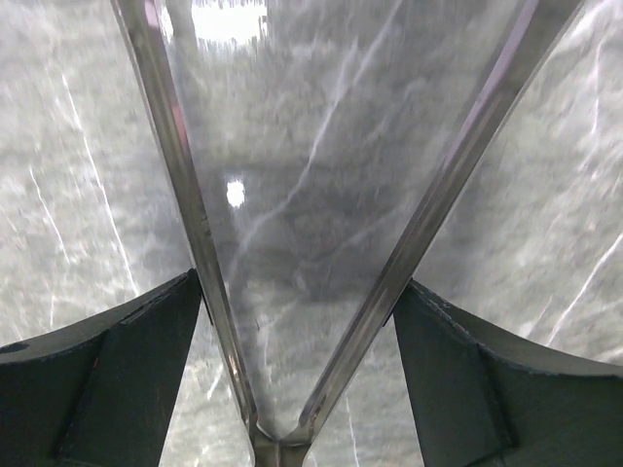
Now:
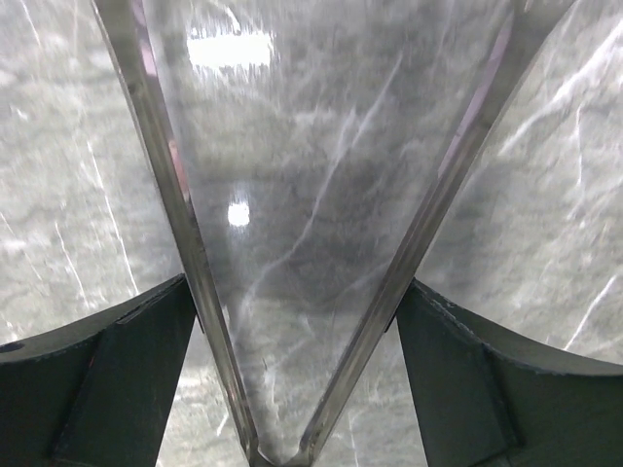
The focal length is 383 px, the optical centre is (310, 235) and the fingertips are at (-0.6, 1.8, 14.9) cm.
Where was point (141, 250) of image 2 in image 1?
[125, 200]
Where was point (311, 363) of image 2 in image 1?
[305, 323]
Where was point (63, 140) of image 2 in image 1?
[35, 73]
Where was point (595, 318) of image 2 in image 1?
[600, 278]
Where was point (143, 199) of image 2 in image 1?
[126, 142]
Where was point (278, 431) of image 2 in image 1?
[271, 395]
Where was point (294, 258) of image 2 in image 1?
[289, 209]
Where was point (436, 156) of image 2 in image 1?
[443, 98]
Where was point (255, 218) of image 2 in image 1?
[247, 165]
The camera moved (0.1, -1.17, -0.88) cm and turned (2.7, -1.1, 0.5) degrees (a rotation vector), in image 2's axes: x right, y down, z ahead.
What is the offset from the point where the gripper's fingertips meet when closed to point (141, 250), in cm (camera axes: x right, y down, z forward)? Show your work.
Same point in image 1: (125, 200)
Lens distortion: small
Corrected for the turn = (125, 200) rotated by (-2.7, 1.1, -0.5) degrees = (134, 220)
Parallax in y = 220 - 250 = -30 px
Pixels from centre = 220 - 235 = -15 px
Depth = (focal length × move down - pixels from centre × move ahead) / parallax = (383 × (-1.17) - (-15) × (-0.88)) / (-30) = (-448.11 - 13.2) / (-30) = -461.31 / (-30) = 15.4 cm
Right of the camera = (x - centre x) × depth / focal length = (141 - 310) × 15.4 / 383 = -6.8 cm
Down from the camera = (y - centre y) × depth / focal length = (250 - 235) × 15.4 / 383 = 0.6 cm
Offset = (right, down, depth) - fingertips = (-6.8, 0.6, 15.4) - (-0.6, 1.8, 14.9) = (-6.2, -1.2, 0.5) cm
Would closing now pinch that exact spot? no
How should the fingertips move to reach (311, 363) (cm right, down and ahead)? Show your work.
Same point in image 1: (305, 323)
Lens distortion: small
Corrected for the turn = (305, 323) rotated by (-2.7, 1.1, -0.5) degrees = (313, 342)
Parallax in y = 342 - 363 = -21 px
Pixels from centre = 342 - 235 = 107 px
Depth = (focal length × move down - pixels from centre × move ahead) / parallax = (383 × (-1.17) - 107 × (-0.88)) / (-21) = (-448.11 - (-94.16)) / (-21) = -353.95 / (-21) = 16.9 cm
Right of the camera = (x - centre x) × depth / focal length = (311 - 310) × 16.9 / 383 = 0.0 cm
Down from the camera = (y - centre y) × depth / focal length = (363 - 235) × 16.9 / 383 = 5.6 cm
Offset = (right, down, depth) - fingertips = (0.0, 5.6, 16.9) - (-0.6, 1.8, 14.9) = (0.6, 3.8, 2.0) cm
Would closing now pinch that exact spot? no
